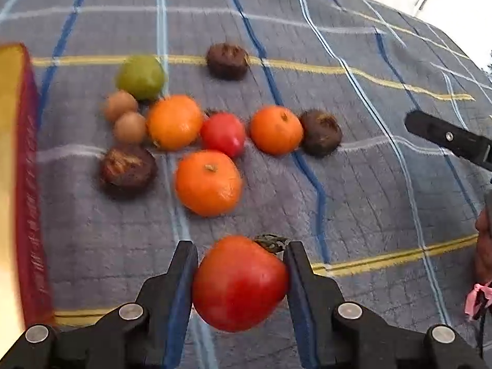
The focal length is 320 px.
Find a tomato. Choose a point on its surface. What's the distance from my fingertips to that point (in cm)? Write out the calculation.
Where the fingertips would meet: at (240, 252), depth ≈ 13.1 cm
Tomato: at (241, 281), depth ≈ 9.8 cm
Forward = object depth − fingertip depth = 9.8 − 13.1 = -3.3 cm
Right of the fingertips ≈ 0.0 cm
Down from the fingertips ≈ 0.1 cm
Distance = √(forward² + right² + down²) = √((-3.3)² + 0.0² + 0.1²) = 3.3 cm
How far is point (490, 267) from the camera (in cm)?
19.6
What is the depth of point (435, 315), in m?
0.193
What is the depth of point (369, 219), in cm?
22.8
